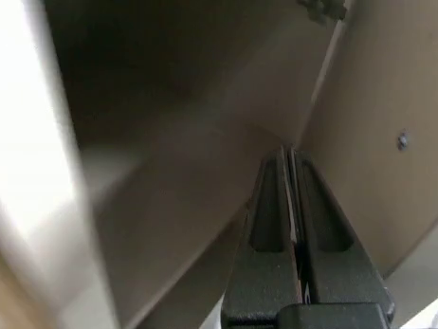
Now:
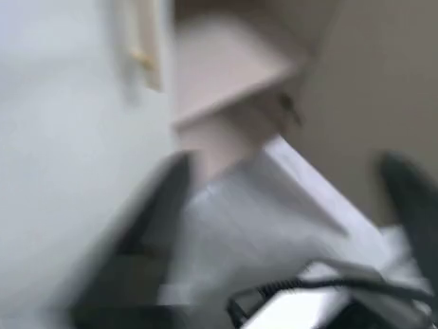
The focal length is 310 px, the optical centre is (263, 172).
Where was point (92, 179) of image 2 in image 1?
out of view
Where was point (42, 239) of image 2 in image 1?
out of view
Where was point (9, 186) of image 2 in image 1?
out of view
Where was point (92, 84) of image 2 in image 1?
out of view
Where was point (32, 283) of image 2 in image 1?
out of view
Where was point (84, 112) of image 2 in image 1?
out of view
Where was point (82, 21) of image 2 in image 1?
out of view
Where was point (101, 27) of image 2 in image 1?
out of view
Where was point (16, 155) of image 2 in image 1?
out of view
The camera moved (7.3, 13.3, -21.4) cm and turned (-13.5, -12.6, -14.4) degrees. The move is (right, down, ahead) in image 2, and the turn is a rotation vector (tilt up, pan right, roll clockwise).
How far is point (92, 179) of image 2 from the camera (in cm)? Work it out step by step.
Match in image 1: out of view, so can't triangulate
Depth ≈ 46.3 cm
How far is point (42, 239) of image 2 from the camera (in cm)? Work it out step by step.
Match in image 1: out of view, so can't triangulate
Depth ≈ 48.9 cm
